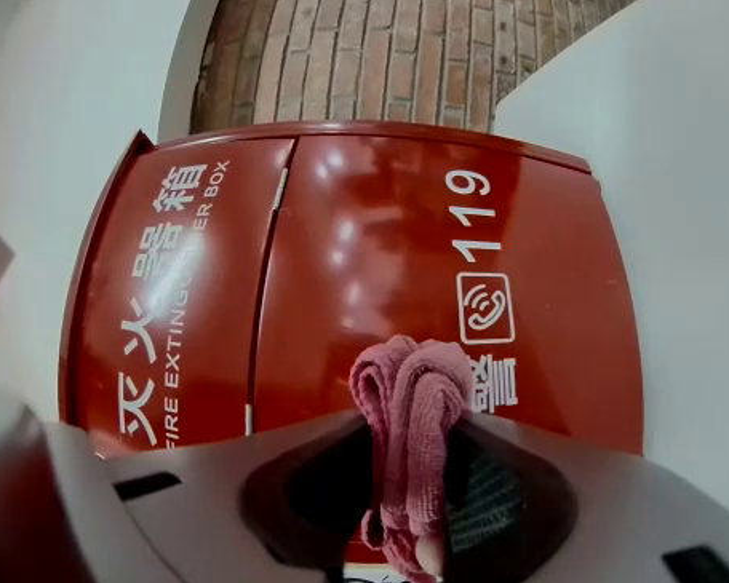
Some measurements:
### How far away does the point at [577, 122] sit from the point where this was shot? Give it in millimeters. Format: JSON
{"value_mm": 190}

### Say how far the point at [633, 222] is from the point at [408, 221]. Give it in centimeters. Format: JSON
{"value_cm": 22.5}

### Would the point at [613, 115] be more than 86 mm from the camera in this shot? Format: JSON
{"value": true}

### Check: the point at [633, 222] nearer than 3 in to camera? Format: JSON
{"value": false}

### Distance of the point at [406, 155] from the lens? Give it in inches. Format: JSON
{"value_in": 6.9}

